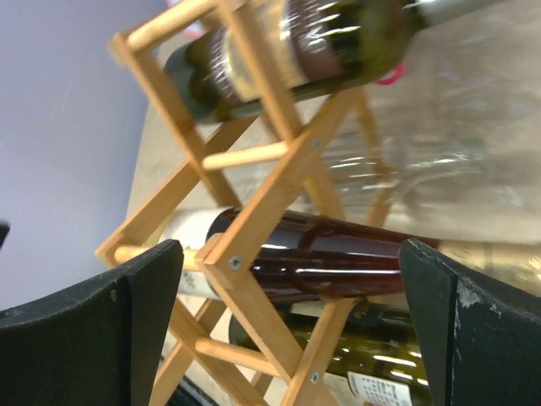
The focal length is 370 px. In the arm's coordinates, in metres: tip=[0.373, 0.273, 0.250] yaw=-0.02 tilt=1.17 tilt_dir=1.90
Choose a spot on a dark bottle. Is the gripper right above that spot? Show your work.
Dark bottle: at (325, 257)
Spot straight below the gripper: (384, 252)
Gap right in the picture ≈ -0.037 m
Gap up in the picture ≈ -0.003 m
Picture right, in the arm's axes = (cos(yaw), sin(yaw)) = (cos(-0.02), sin(-0.02)) = (1.000, -0.020)
Picture up, in the arm's axes = (-sin(yaw), cos(yaw)) = (0.020, 1.000)
Move = gap right · picture right + gap up · picture up = -0.037 · (1.000, -0.020) + (-0.003) · (0.020, 1.000) = (-0.037, -0.002) m
New position = tip + move = (0.373, 0.273) + (-0.037, -0.002) = (0.336, 0.271) m
Distance to move = √((-0.037)² + (-0.002)²) = 0.037 m
Lined up (within 0.02 m)? 0.037 ≥ 0.02, so no
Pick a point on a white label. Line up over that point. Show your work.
White label: at (390, 391)
Spot straight below the gripper: (384, 252)
Gap right in the picture ≈ -0.017 m
Gap up in the picture ≈ -0.091 m
Picture right, in the arm's axes = (cos(yaw), sin(yaw)) = (cos(-0.02), sin(-0.02)) = (1.000, -0.020)
Picture up, in the arm's axes = (-sin(yaw), cos(yaw)) = (0.020, 1.000)
Move = gap right · picture right + gap up · picture up = -0.017 · (1.000, -0.020) + (-0.091) · (0.020, 1.000) = (-0.019, -0.091) m
New position = tip + move = (0.373, 0.273) + (-0.019, -0.091) = (0.354, 0.182) m
Distance to move = √((-0.019)² + (-0.091)²) = 0.093 m
Lined up to begin with (within 0.02 m)? 0.093 ≥ 0.02, so no
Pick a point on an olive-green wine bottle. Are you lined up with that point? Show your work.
Olive-green wine bottle: at (338, 40)
Spot straight below the gripper: (384, 252)
Gap right in the picture ≈ -0.011 m
Gap up in the picture ≈ 0.126 m
Picture right, in the arm's axes = (cos(yaw), sin(yaw)) = (cos(-0.02), sin(-0.02)) = (1.000, -0.020)
Picture up, in the arm's axes = (-sin(yaw), cos(yaw)) = (0.020, 1.000)
Move = gap right · picture right + gap up · picture up = -0.011 · (1.000, -0.020) + 0.126 · (0.020, 1.000) = (-0.008, 0.126) m
New position = tip + move = (0.373, 0.273) + (-0.008, 0.126) = (0.365, 0.399) m
Distance to move = √((-0.008)² + 0.126²) = 0.126 m
Lined up (within 0.02 m)? 0.126 ≥ 0.02, so no
